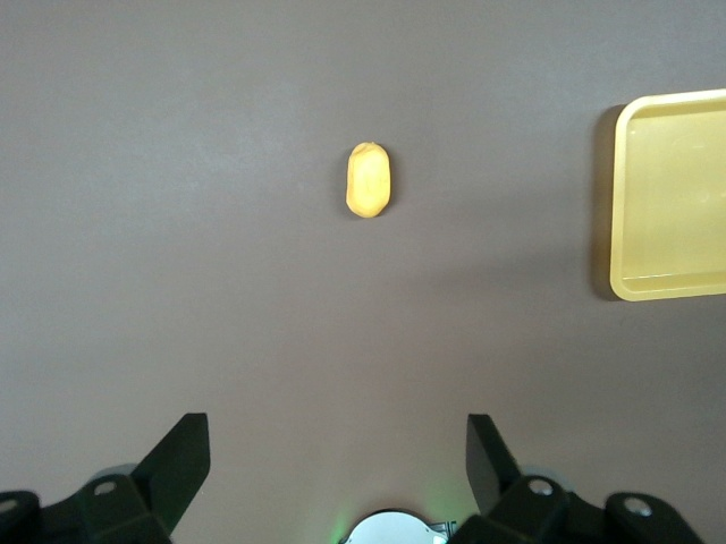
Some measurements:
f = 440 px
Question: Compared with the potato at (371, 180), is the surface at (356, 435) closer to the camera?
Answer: No

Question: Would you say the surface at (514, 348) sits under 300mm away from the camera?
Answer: No

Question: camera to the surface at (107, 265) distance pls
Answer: Roughly 61.4cm

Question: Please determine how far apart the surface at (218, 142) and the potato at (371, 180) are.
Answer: Roughly 21.5cm

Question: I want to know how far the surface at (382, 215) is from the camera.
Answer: Roughly 59.2cm

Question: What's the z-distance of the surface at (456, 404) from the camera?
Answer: Roughly 64.7cm

